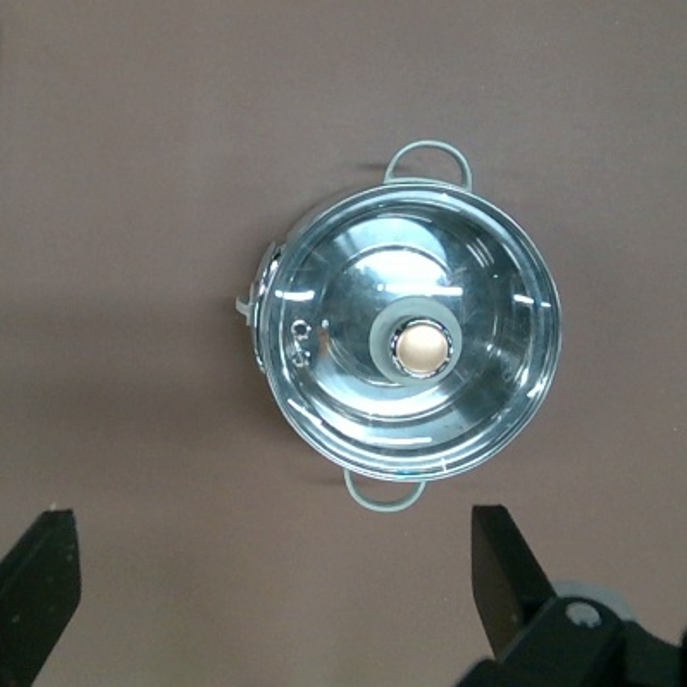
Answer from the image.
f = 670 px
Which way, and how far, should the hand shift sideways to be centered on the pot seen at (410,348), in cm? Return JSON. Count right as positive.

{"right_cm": 8.0}

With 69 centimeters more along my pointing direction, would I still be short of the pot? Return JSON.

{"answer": false}

